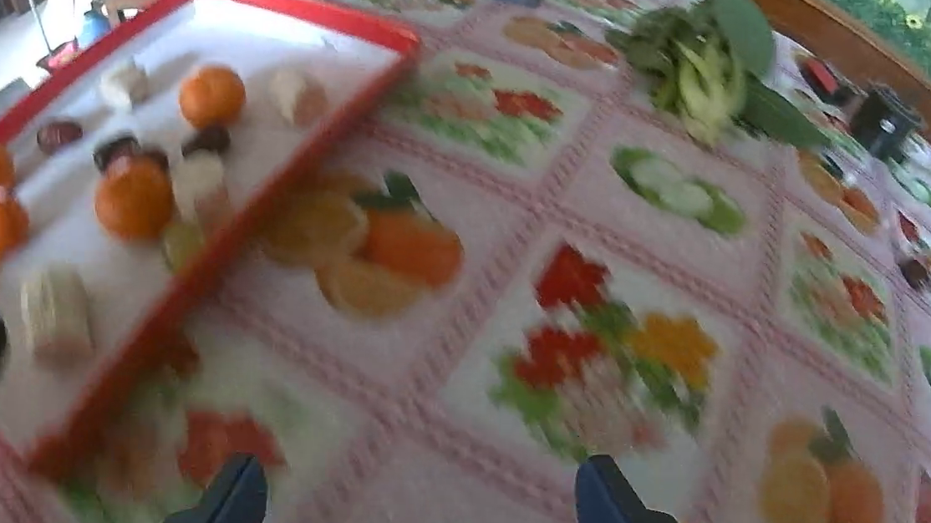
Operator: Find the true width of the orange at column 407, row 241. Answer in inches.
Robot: I'd say 1.7in.
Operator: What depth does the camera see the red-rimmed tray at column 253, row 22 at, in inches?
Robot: The red-rimmed tray at column 253, row 22 sits about 11.9in away.
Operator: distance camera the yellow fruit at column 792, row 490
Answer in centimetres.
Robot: Depth: 16.5cm.
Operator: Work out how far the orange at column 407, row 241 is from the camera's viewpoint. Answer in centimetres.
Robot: That's 22.0cm.
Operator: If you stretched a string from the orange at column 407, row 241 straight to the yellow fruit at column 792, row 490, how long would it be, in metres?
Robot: roughly 0.201m
